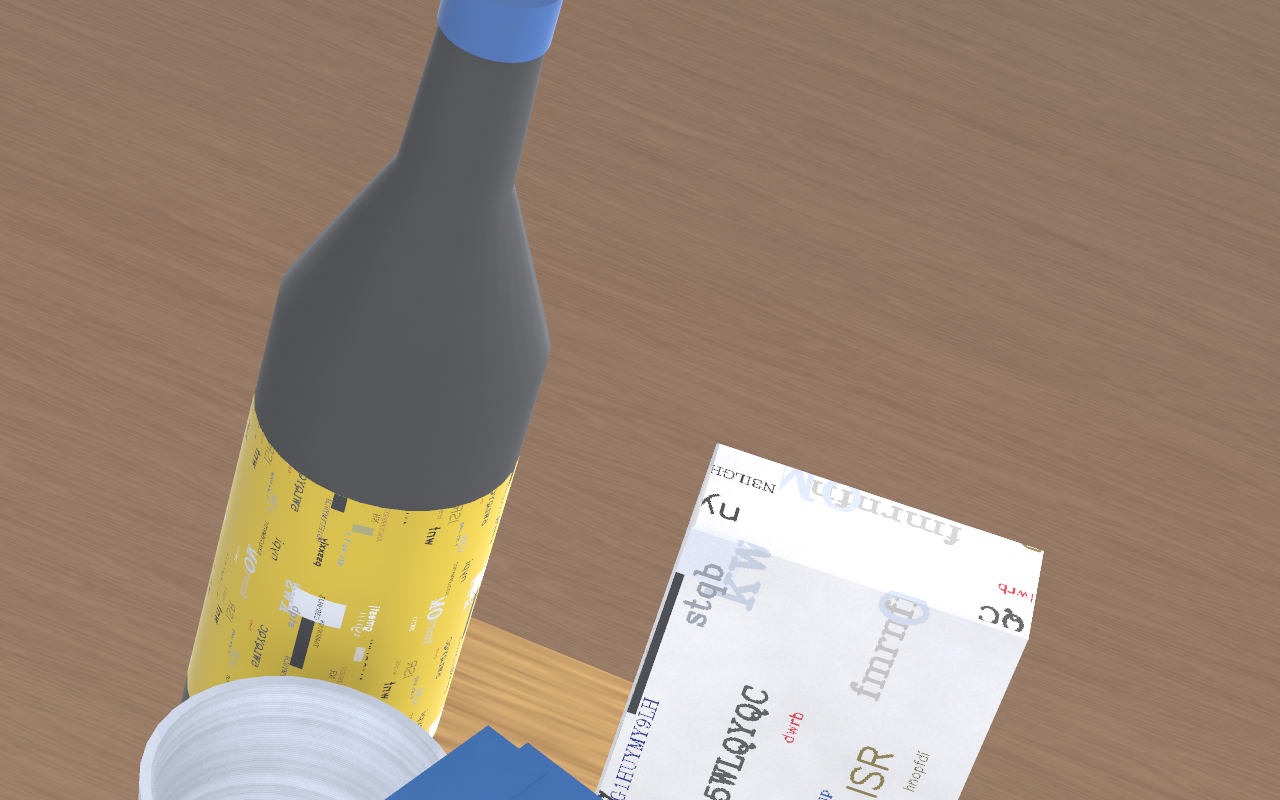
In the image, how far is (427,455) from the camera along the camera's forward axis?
38.01 inches

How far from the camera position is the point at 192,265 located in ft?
8.57

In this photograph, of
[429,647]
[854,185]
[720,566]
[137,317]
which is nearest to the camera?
[720,566]

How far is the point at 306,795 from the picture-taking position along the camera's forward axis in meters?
1.01

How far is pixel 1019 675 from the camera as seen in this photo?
2494 millimetres

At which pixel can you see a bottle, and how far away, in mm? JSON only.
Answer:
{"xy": [393, 397], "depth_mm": 953}

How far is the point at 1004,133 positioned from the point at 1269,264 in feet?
0.81

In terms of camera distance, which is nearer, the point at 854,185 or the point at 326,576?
the point at 326,576

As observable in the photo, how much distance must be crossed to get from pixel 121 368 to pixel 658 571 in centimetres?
40.0

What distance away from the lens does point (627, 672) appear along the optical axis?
2.40 metres

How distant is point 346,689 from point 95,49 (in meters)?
1.85

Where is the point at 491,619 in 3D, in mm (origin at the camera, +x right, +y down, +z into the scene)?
(-99, 147, 2404)

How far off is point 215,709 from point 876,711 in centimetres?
18.1

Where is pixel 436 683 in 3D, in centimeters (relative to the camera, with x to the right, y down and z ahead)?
(-5.9, 8.2, 104.0)

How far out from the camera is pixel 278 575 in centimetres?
100.1

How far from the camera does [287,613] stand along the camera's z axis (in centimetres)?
100.6

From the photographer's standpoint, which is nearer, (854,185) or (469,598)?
(469,598)

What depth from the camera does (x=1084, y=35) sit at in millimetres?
3173
